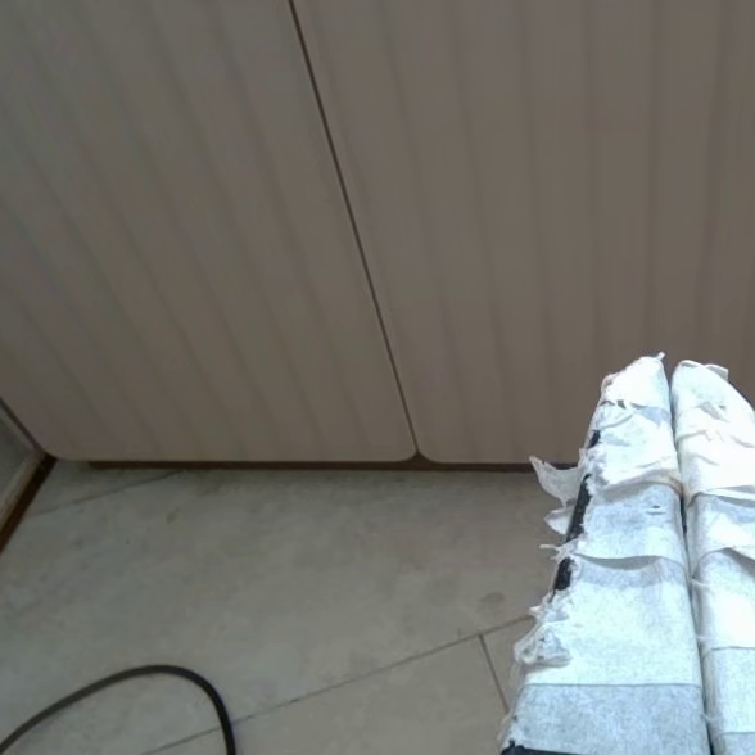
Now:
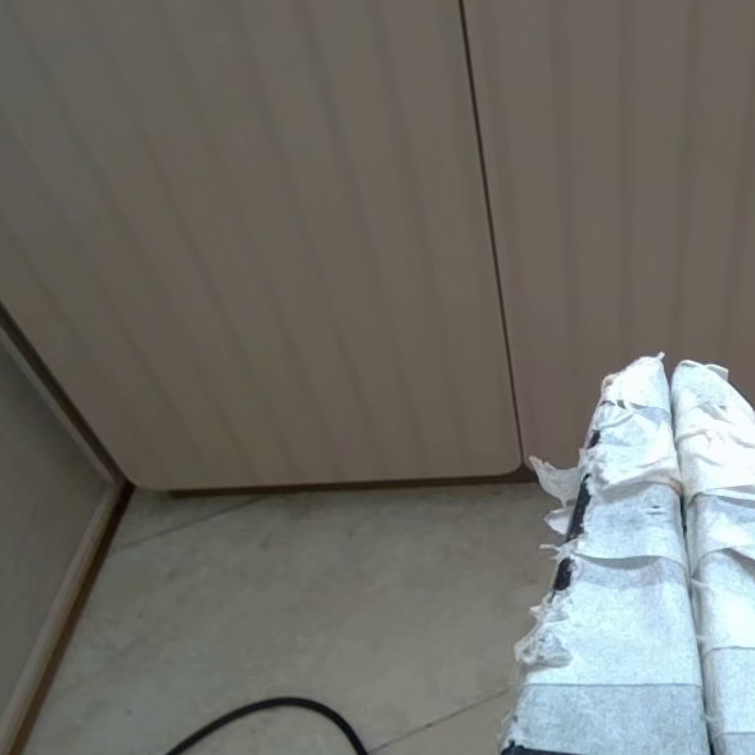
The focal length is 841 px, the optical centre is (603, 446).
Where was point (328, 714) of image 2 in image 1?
[201, 684]
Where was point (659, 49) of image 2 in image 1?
[488, 46]
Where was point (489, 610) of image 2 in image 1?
[373, 592]
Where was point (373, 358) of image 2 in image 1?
[257, 341]
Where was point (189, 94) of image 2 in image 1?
[44, 78]
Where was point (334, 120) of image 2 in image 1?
[184, 107]
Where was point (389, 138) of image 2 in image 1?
[240, 126]
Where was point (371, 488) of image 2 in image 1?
[281, 469]
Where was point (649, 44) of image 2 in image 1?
[477, 41]
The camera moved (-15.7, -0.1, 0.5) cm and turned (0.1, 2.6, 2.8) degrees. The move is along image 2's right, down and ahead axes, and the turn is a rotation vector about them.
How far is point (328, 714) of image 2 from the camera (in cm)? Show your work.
In image 1: (201, 684)
Lens distortion: small
Corrected for the turn = (201, 684) rotated by (-0.1, -2.6, -2.8) degrees = (165, 712)
Shift in x = 165 - 328 = -163 px
Pixels from centre = 165 - 603 = -438 px
Depth = (focal length · move right - pixels from centre · move ahead) / shift = (841 · (-15.7) - (-438) · 0.5) / (-163) = (-13203.7 - (-219)) / (-163) = -12984.7 / (-163) = 79.7 cm
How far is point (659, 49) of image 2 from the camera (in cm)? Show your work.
In image 1: (488, 46)
Lens distortion: small
Corrected for the turn = (488, 46) rotated by (-0.1, -2.6, -2.8) degrees = (429, 52)
Shift in x = 429 - 659 = -230 px
Pixels from centre = 429 - 603 = -174 px
Depth = (focal length · move right - pixels from centre · move ahead) / shift = (841 · (-15.7) - (-174) · 0.5) / (-230) = (-13203.7 - (-87)) / (-230) = -13116.7 / (-230) = 57.0 cm
